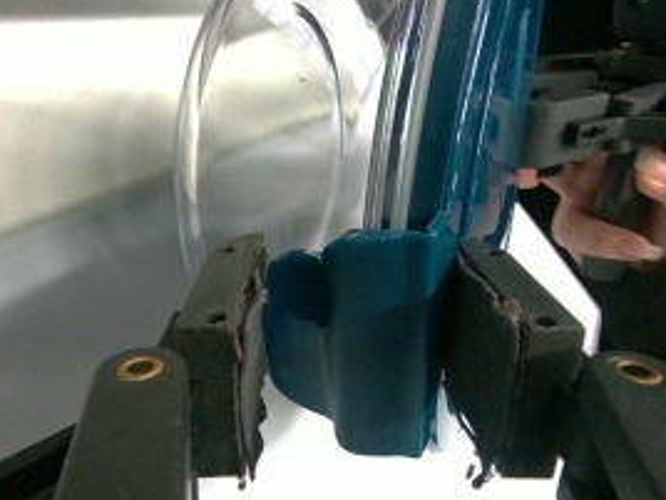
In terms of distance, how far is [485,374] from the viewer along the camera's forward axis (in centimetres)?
8.3

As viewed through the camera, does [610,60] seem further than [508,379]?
Yes

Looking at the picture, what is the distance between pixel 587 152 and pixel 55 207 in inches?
7.63

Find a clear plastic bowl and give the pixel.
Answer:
(277,125)

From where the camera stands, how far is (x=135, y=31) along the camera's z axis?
24.8 centimetres

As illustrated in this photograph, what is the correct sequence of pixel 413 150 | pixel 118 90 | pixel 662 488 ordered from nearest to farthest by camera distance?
pixel 662 488 → pixel 413 150 → pixel 118 90

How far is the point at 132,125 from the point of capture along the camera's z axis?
8.52 inches

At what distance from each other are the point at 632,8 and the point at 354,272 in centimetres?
23.9

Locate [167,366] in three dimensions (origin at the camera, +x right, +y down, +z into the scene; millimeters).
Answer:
(-21, 15, 68)

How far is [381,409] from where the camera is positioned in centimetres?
9.6

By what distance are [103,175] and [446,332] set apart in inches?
5.76

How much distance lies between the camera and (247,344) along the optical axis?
0.267 feet

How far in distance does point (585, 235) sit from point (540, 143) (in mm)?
98

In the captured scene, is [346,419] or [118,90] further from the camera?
[118,90]

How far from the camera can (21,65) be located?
0.19m

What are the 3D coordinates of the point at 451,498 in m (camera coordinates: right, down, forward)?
(0.053, 0.113, 0.243)

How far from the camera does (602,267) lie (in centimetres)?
28.8

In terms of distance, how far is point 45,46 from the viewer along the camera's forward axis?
20.6 cm
